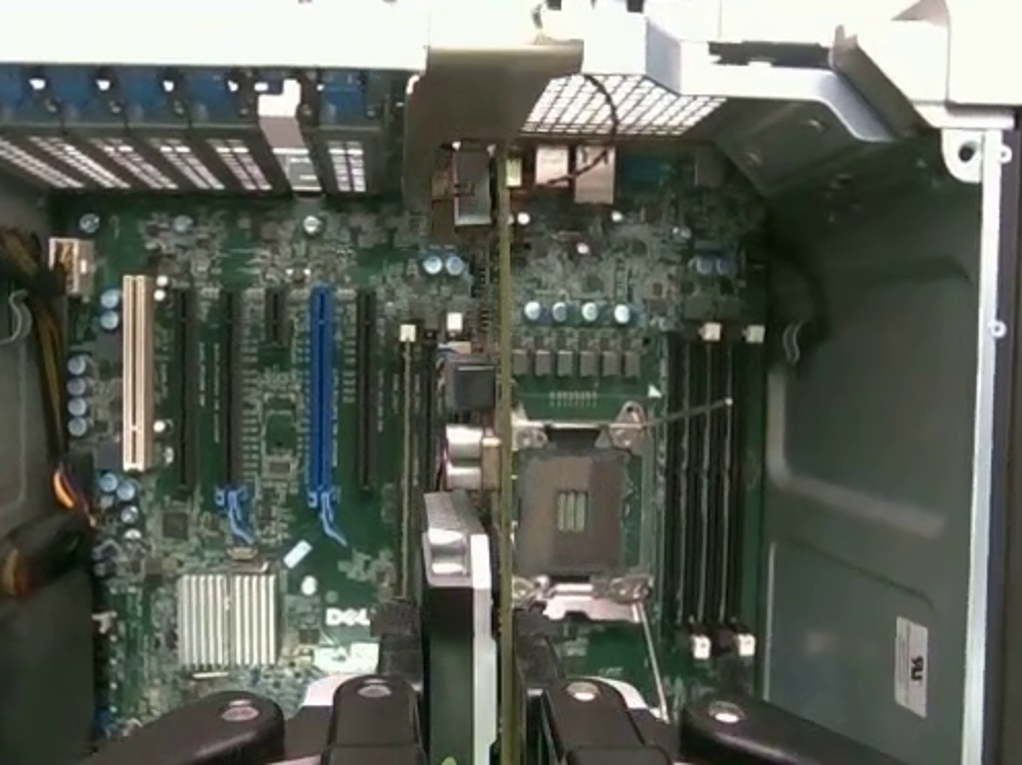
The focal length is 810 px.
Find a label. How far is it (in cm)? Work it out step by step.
Location: (909, 636)
Edge pixels: (911, 622), (911, 710)
Span in the image = 710 - 622 = 88 px
True span ≈ 3.0 cm
Depth = focal length · true span / span in the image = 810 · 3.0 / 88 = 27.6 cm
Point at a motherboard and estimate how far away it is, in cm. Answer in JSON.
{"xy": [266, 342], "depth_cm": 36.5}
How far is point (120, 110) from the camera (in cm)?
25.7
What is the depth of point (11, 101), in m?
0.251
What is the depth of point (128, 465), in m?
0.354
